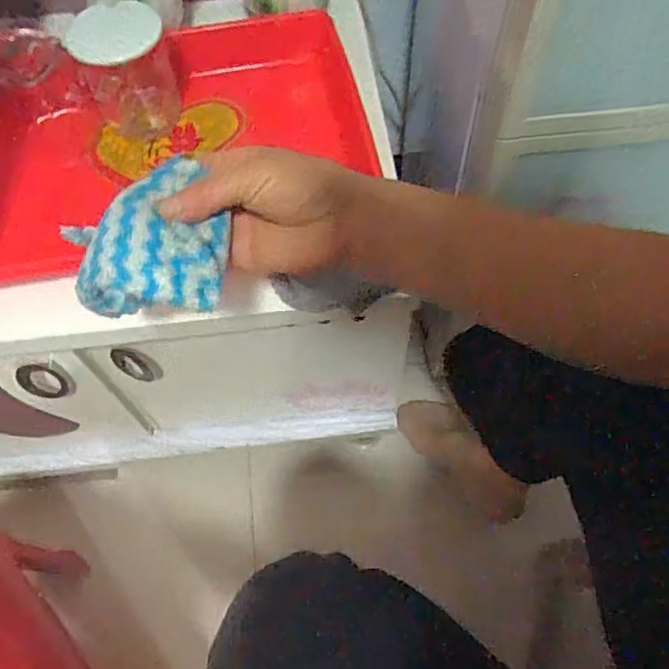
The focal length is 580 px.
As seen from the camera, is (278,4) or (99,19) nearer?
(99,19)

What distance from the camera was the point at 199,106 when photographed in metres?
0.574

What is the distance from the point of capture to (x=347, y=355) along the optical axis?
0.762 m

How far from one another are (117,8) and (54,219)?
0.190m

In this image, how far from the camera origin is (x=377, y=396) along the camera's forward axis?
76.8cm

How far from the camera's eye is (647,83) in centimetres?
43.8

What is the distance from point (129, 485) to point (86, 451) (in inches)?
4.03

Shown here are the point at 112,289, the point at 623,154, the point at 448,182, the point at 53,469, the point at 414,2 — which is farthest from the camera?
the point at 448,182

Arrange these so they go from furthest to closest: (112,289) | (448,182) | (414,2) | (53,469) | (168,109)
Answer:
(448,182) → (53,469) → (414,2) → (168,109) → (112,289)

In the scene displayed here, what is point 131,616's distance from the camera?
0.769m

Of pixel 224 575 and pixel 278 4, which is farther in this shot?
pixel 224 575

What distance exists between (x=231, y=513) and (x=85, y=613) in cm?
21.9

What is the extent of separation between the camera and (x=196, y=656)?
0.755 meters

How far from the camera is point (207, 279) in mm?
297

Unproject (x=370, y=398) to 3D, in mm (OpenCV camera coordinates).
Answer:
(48, 85, 768)

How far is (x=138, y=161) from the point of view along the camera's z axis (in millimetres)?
560

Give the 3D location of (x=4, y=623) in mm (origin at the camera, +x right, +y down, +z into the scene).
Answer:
(-276, 242, 488)

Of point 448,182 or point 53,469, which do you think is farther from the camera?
point 448,182

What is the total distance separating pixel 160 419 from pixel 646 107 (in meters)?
0.616

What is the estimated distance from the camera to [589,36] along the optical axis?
0.402m

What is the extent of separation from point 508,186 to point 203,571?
64.1 cm

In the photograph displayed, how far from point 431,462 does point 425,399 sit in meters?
0.098

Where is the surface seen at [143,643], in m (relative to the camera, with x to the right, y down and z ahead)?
(-0.248, 0.402, 0.758)
